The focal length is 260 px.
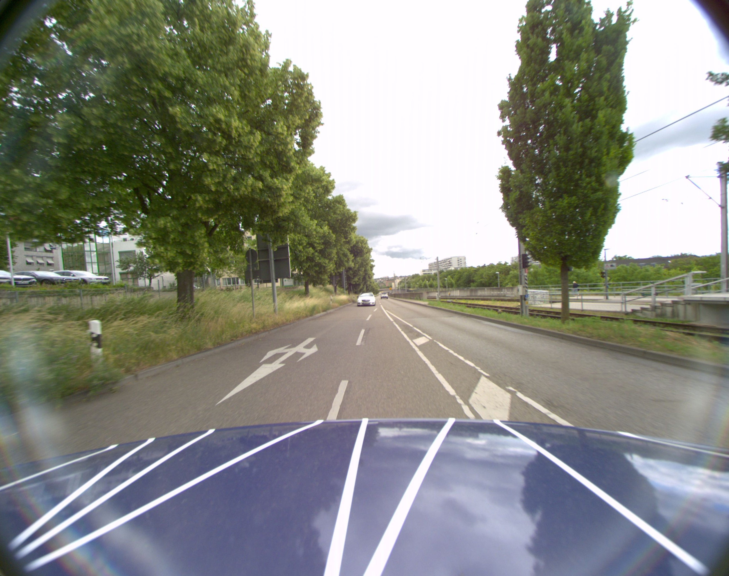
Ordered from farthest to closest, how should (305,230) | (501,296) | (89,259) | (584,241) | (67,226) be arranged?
(89,259) > (501,296) > (305,230) > (584,241) > (67,226)

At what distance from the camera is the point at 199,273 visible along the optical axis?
7.79 m

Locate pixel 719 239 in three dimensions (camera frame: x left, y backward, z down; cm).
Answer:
(-1998, -1446, -290)

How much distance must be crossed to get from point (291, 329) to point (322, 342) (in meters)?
3.60

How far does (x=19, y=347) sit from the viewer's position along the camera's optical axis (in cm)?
384

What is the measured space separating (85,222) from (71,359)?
13.6 feet

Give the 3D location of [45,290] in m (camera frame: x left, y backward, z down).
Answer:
(21.01, -16.76, 0.00)

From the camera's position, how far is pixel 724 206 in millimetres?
14304

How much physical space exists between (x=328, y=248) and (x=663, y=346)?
64.9 ft

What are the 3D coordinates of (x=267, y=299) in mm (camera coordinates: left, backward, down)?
(6850, -17787, 586)

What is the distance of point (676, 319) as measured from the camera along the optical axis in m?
10.5

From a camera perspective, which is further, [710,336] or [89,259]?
[89,259]

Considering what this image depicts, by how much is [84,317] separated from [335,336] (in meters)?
7.26

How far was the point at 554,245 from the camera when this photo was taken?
8.44 metres

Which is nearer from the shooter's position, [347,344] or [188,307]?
[347,344]

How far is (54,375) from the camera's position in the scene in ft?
11.3

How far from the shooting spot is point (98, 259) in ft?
145

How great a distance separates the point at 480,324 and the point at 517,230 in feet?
13.3

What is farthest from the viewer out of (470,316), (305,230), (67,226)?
(470,316)

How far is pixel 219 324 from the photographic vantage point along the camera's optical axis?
983 centimetres

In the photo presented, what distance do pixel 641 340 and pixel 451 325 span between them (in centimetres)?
593

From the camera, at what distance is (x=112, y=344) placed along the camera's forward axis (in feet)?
16.0

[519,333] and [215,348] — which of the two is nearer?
[215,348]
